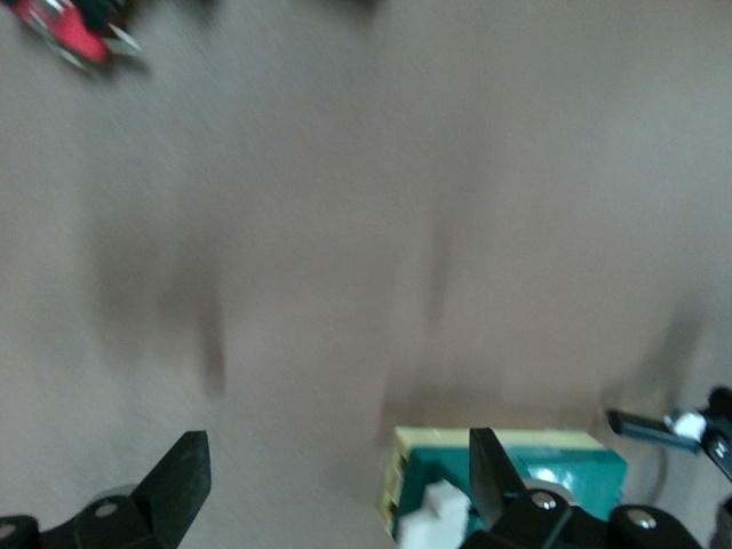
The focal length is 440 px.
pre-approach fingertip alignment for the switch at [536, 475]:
Right by 9cm and down by 4cm.
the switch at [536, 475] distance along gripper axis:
3cm.
